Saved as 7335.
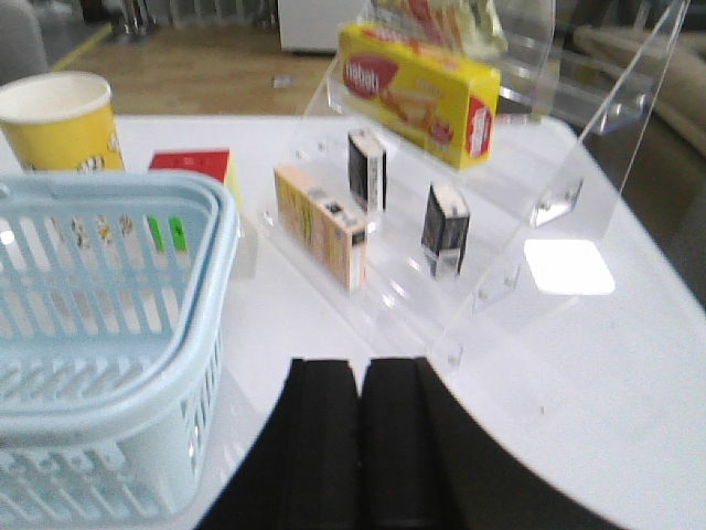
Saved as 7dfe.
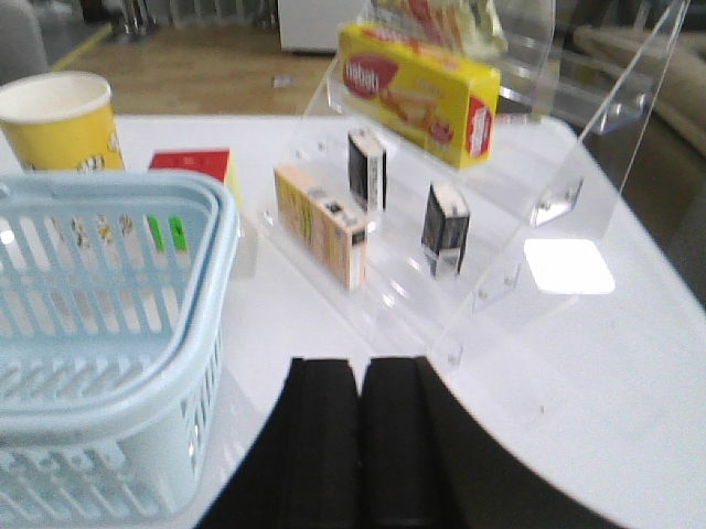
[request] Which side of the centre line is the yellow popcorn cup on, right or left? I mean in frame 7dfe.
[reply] left
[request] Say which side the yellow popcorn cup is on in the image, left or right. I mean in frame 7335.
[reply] left
